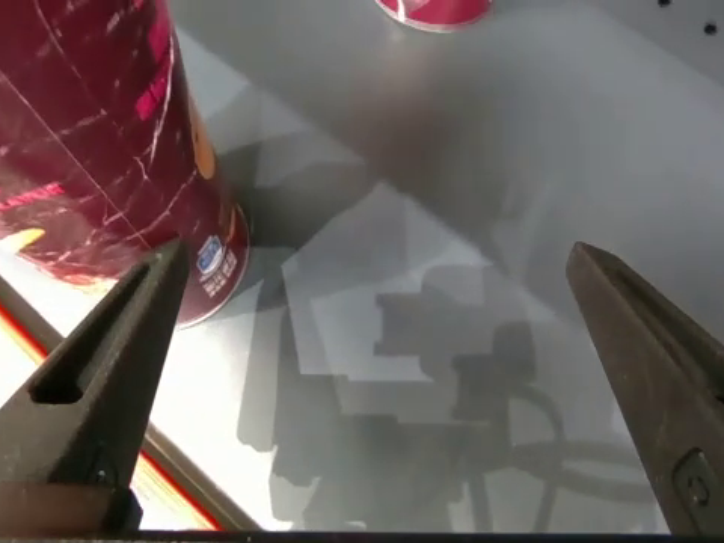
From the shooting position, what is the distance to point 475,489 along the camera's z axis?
7.10 inches

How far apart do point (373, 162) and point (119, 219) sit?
13.6 cm

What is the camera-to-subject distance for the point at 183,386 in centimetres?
18.2

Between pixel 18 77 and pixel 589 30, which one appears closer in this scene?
pixel 18 77

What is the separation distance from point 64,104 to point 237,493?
148mm

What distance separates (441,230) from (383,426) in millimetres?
84

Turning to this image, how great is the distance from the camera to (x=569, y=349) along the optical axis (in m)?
0.20

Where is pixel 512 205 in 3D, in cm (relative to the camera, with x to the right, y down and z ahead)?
(6.6, -2.9, 21.7)

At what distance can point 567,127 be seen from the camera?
0.23 metres

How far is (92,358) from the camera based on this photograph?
0.08 meters

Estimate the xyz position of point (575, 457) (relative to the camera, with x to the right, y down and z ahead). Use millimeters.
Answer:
(80, 70, 186)

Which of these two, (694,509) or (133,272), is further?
(133,272)

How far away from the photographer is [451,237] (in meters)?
0.21

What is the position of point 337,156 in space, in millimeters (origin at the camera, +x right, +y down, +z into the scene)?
(-11, -51, 218)

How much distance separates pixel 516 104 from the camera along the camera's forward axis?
9.22 inches

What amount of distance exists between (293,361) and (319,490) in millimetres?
48

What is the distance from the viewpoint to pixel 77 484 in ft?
0.20

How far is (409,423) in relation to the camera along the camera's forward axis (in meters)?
0.18

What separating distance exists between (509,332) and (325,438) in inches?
3.29

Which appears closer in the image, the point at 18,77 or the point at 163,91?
the point at 18,77

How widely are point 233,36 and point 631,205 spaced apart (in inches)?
7.99

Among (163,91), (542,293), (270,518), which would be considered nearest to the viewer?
(163,91)

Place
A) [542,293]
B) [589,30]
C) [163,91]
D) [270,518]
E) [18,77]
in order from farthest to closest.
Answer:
[589,30] > [542,293] > [270,518] > [163,91] > [18,77]
